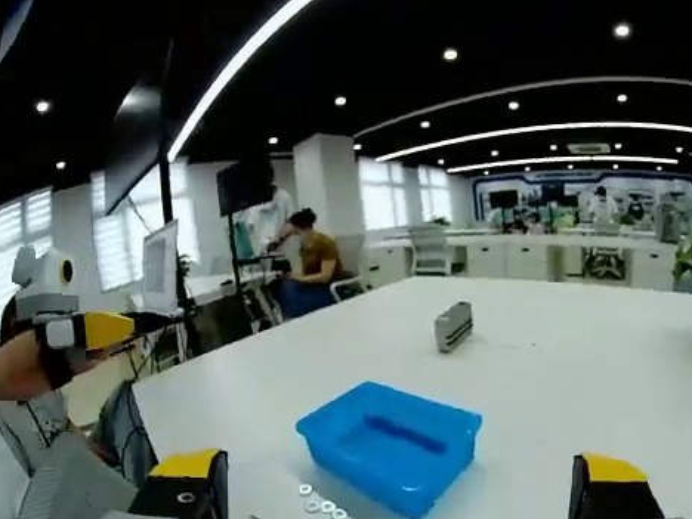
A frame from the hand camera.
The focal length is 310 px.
1. Distance of the washers at 315,506 relative to the spot at 601,395? Reply in plain English.
The spot at 601,395 and the washers at 315,506 sit about 38.1 cm from each other.
2. Determine the distance from the spot at 328,293 to the spot at 222,163. Reply in plain English.
The real-world distance between the spot at 328,293 and the spot at 222,163 is approximately 329.3 cm.
3. I need to know which is nearer the camera, the washers at 315,506 or the spot at 222,163. Reply in plain English.
Between the washers at 315,506 and the spot at 222,163, the one closer to the camera is the washers at 315,506.
4. Distance from the spot at 466,343 to the spot at 550,506? Reply in plain English.
Straight-line distance, the spot at 550,506 to the spot at 466,343: 39.3 cm.
5. Depth-wise, which is further back, the spot at 601,395 or the spot at 386,263? Reply in plain English.
Depth comparison of the spot at 601,395 and the spot at 386,263: the farther is the spot at 386,263.
6. For this image, is the spot at 394,426 less than 20 cm away from the camera? Yes or no?
no
